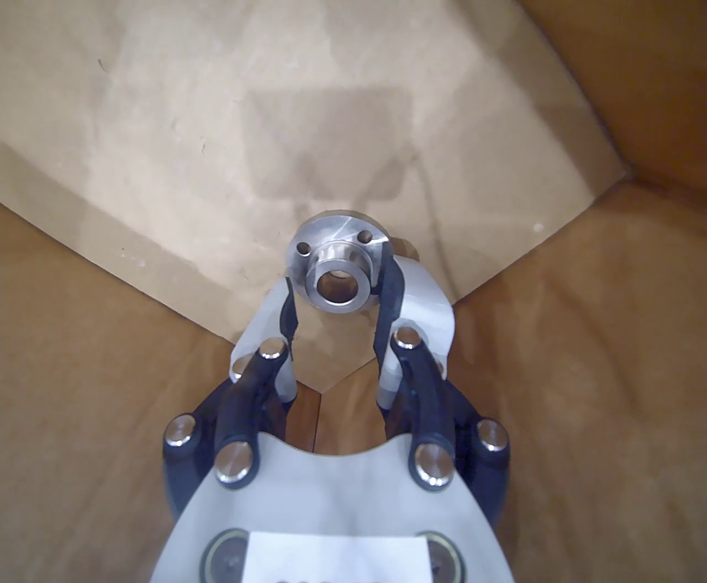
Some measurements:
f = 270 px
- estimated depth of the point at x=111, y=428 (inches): 4.5
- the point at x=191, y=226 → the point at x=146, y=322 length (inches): 2.7
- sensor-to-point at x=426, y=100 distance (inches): 3.7
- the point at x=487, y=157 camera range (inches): 4.1
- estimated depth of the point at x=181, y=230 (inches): 5.4
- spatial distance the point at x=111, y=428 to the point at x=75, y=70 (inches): 6.2
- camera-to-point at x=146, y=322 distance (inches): 6.1
